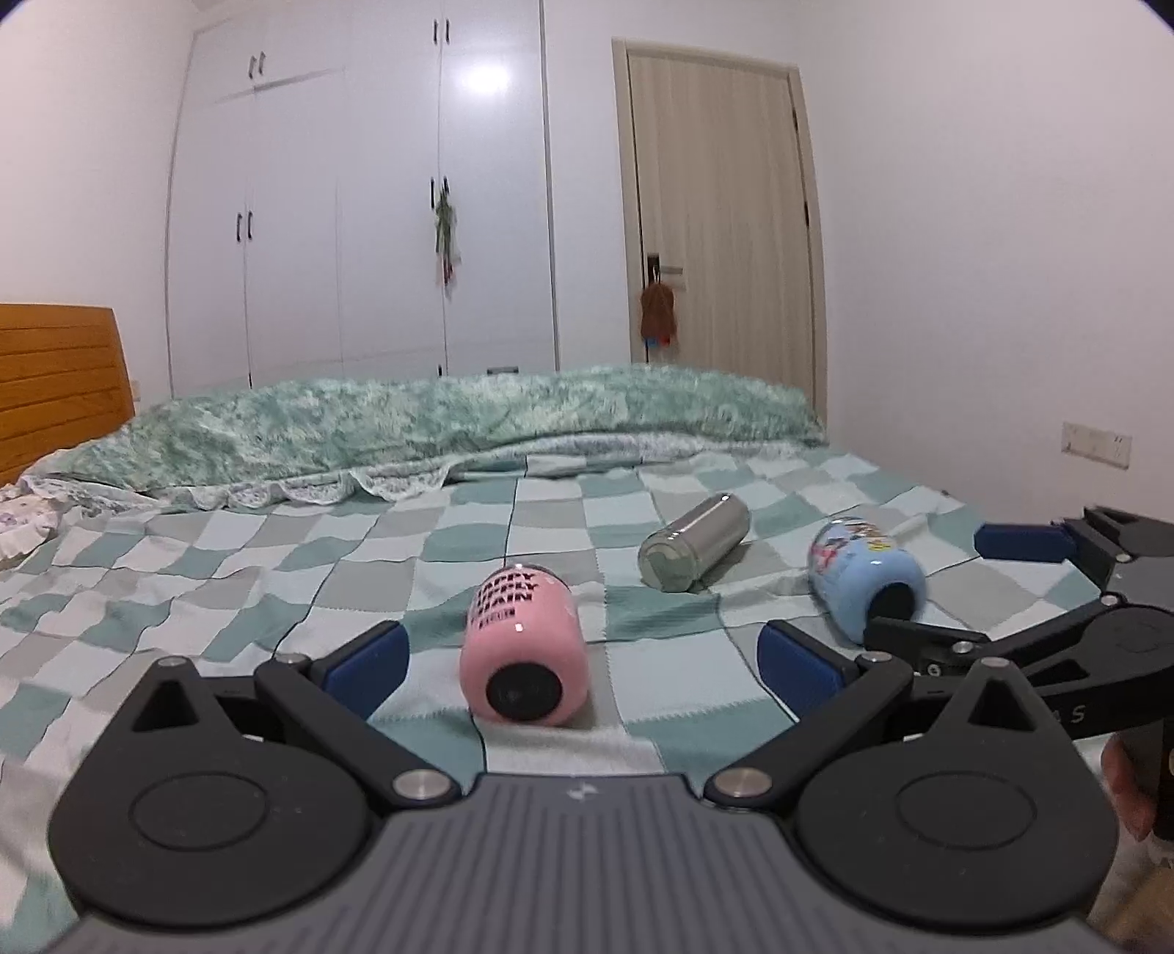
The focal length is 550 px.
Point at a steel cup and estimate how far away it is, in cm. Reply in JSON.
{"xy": [694, 552], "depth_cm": 50.8}
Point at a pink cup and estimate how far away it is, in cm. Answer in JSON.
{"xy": [523, 657], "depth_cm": 30.3}
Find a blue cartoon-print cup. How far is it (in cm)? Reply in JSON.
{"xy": [866, 580], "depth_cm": 36.8}
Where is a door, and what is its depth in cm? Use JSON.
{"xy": [723, 221], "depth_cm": 207.9}
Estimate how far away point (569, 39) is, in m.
1.776
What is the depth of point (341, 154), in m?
1.759
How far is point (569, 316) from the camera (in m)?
2.080
